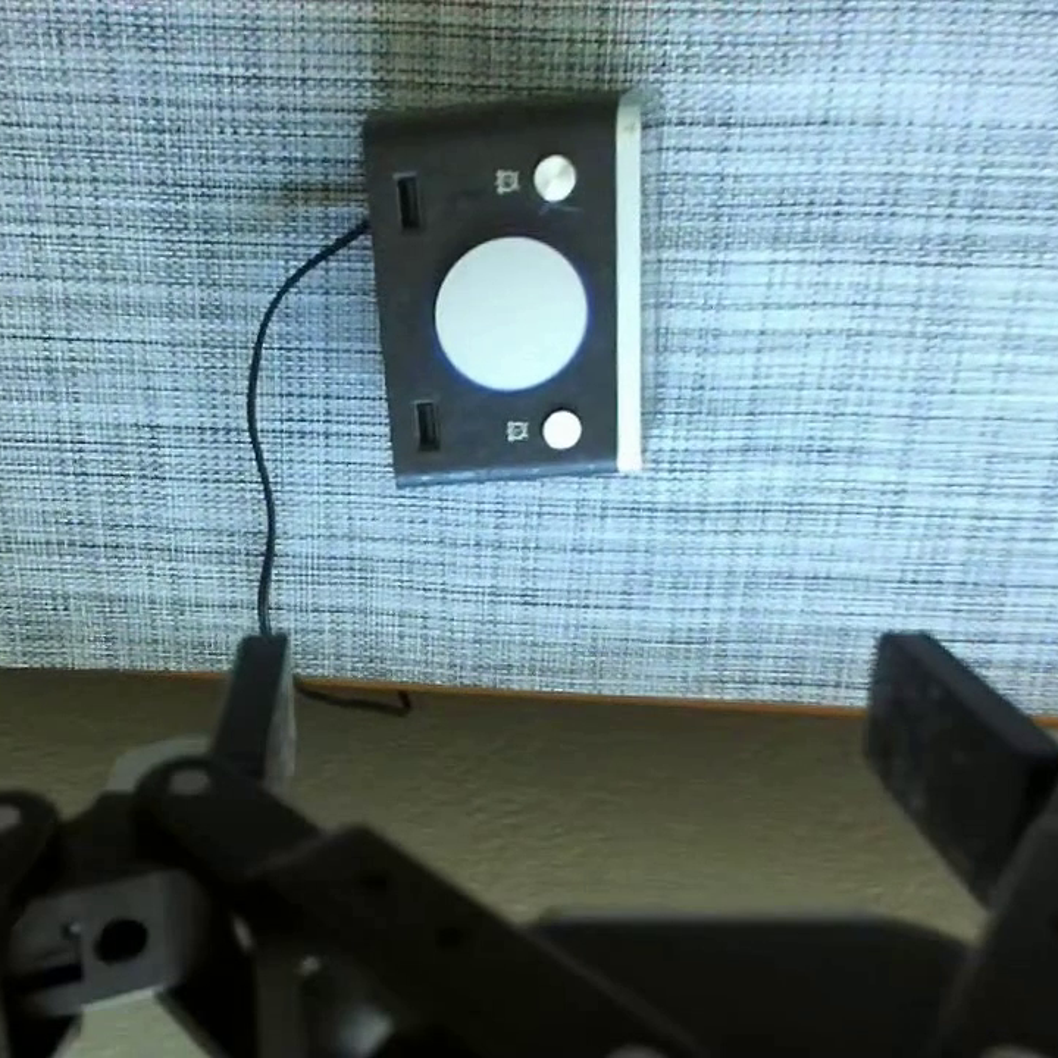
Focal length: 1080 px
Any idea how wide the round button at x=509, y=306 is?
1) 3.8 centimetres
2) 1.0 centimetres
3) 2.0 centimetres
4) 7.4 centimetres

1) 3.8 centimetres

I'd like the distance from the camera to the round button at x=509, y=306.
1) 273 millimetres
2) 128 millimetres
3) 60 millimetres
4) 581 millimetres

1) 273 millimetres

